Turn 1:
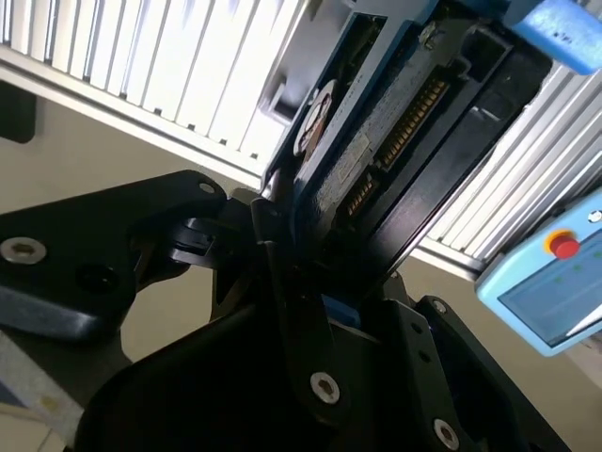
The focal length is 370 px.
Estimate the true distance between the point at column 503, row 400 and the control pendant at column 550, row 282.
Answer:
19.9 inches
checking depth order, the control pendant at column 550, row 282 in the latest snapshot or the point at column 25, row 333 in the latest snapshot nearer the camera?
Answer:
the point at column 25, row 333 in the latest snapshot
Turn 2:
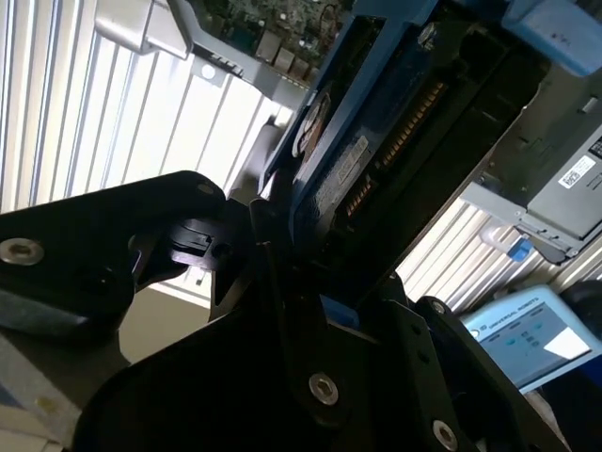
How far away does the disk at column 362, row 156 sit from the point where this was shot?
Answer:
4.0 inches
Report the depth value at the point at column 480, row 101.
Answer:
3.3 inches
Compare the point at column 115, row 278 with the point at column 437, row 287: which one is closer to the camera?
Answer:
the point at column 115, row 278
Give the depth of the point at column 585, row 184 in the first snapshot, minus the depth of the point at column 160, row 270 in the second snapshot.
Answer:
14.4 inches
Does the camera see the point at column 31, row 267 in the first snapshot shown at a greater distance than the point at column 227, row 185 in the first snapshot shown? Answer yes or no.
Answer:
no
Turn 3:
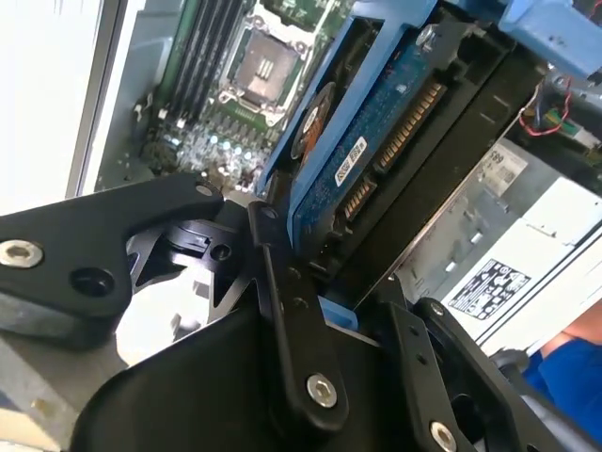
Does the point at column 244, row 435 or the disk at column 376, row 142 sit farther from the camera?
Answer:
the disk at column 376, row 142
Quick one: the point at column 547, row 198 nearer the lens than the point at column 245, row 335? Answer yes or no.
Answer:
no
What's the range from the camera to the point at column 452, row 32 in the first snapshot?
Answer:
3.6 inches
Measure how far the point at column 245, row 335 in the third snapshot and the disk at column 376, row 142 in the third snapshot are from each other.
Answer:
2.3 inches
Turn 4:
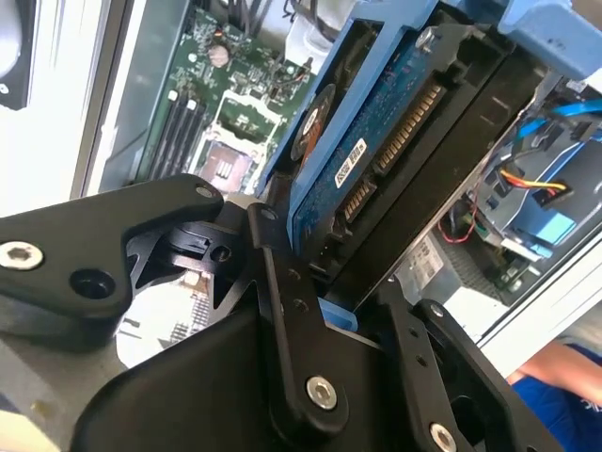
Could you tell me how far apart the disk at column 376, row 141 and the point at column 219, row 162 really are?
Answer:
14.5 inches
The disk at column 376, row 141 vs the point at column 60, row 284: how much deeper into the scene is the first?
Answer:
1.4 inches
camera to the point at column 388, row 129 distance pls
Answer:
3.8 inches
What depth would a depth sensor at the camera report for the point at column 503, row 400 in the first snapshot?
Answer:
3.5 inches
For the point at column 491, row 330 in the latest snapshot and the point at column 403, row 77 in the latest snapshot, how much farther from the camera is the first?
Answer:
11.2 inches
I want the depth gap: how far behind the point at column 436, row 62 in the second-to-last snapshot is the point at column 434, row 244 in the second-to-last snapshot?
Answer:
12.8 inches
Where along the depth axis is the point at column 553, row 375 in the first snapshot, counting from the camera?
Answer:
73.0 inches
